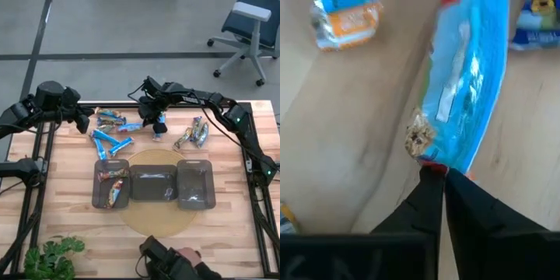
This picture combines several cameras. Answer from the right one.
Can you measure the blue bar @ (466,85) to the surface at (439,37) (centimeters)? 2.7
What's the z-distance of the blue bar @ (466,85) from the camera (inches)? 4.1
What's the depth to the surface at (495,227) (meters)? 0.061
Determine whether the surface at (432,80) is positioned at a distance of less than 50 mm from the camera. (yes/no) no
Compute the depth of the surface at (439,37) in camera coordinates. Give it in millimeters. 114
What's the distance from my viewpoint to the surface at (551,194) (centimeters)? 12.2
